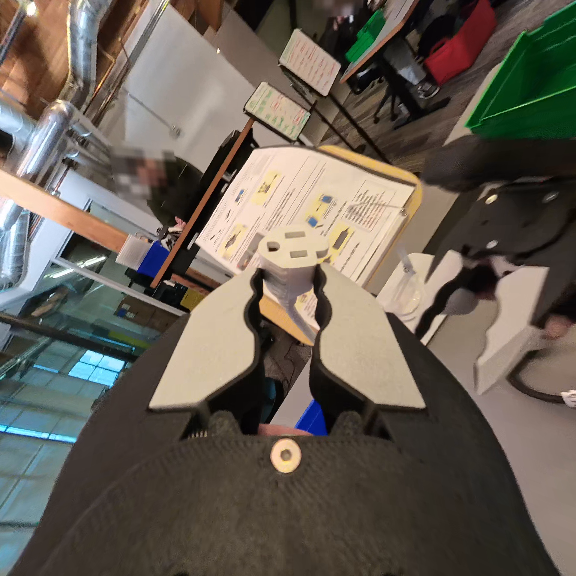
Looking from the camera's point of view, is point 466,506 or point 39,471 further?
point 39,471

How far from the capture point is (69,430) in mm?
4926

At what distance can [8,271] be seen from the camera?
2656mm

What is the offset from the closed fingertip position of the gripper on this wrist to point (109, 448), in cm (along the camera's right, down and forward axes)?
(-4.0, 4.7, -8.9)

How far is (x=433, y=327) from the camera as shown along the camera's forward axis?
1.435 ft

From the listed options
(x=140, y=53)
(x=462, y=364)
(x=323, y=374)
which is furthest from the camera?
(x=140, y=53)

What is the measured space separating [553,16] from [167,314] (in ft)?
16.000

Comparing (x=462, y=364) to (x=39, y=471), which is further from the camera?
(x=39, y=471)

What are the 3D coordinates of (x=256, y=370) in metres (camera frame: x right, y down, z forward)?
(-0.009, 0.024, 0.071)

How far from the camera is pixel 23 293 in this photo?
3023mm

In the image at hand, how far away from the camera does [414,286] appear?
50.7cm

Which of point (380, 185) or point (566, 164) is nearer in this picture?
point (566, 164)

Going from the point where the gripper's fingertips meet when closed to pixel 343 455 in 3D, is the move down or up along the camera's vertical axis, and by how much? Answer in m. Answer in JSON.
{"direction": "down", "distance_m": 0.045}

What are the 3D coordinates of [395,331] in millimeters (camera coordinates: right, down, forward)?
(37, 15, 84)

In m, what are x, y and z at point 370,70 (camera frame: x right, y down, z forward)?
(0.807, -2.118, 2.359)

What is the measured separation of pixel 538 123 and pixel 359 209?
1.071ft

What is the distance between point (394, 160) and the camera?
224.6 cm

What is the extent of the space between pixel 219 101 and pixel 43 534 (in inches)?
199.93

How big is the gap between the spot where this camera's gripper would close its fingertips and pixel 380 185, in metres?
0.361

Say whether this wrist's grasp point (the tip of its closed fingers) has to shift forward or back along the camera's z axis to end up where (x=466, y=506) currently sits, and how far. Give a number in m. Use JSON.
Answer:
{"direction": "back", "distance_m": 0.100}

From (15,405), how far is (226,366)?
7528 mm

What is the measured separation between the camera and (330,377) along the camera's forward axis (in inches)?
2.69

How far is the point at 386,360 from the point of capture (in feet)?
0.241

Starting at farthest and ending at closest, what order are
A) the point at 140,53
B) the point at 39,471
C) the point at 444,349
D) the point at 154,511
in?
the point at 39,471
the point at 140,53
the point at 444,349
the point at 154,511

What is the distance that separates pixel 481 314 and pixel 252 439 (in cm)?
46.5

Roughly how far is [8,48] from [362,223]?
316.6cm

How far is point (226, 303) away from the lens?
9.6cm
